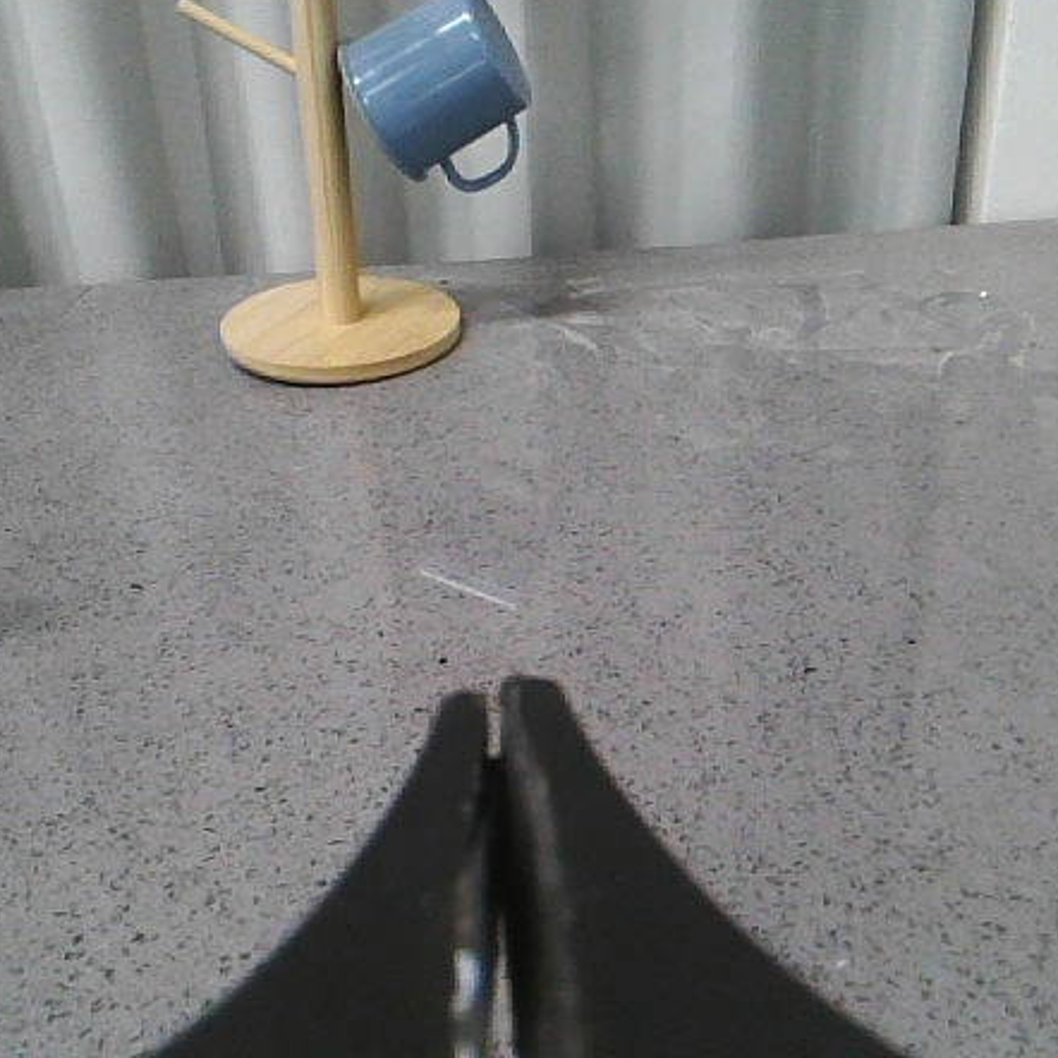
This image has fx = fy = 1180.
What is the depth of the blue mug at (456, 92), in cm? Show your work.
Physical span ≈ 7.8 cm
Endpoints: (378, 138), (517, 58)
Apparent span = √((517 - 378)² + (138 - 58)²) = 160 px
Depth = focal length · physical span / apparent span = 1180 · 7.8 / 160 = 57.5 cm
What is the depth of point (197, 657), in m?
0.388
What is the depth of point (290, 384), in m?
0.589
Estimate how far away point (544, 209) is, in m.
0.765
